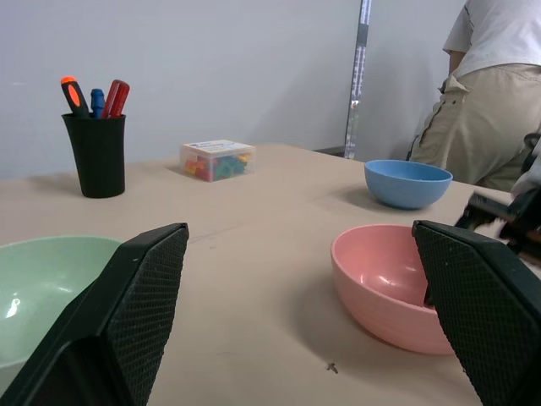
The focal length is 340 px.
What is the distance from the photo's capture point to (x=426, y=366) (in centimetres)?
22.4

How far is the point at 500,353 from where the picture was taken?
0.064 m

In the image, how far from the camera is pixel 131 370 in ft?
0.208

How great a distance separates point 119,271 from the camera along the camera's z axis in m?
0.068

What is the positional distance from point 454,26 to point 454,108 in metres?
0.308

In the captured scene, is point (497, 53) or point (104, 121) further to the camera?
point (497, 53)

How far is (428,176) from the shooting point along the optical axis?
1.832ft

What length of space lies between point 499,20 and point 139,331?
3.885 ft

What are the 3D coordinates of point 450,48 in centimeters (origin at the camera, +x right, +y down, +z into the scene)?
(56.6, -49.5, 104.3)

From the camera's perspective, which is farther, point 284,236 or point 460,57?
point 460,57

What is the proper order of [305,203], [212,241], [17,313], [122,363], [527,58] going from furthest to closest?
[527,58] > [305,203] > [212,241] > [17,313] > [122,363]

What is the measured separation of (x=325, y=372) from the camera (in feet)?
0.718

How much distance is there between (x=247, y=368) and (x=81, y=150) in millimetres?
431

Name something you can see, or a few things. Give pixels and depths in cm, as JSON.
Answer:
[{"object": "person", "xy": [499, 84], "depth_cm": 89.5}, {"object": "green bowl", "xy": [43, 280], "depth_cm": 26.8}]

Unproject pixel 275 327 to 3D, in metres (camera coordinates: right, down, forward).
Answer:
(0.003, 0.096, 0.259)

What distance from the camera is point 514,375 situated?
0.061 metres

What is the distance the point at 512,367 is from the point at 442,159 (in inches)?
39.55

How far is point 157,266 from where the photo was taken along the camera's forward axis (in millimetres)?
77
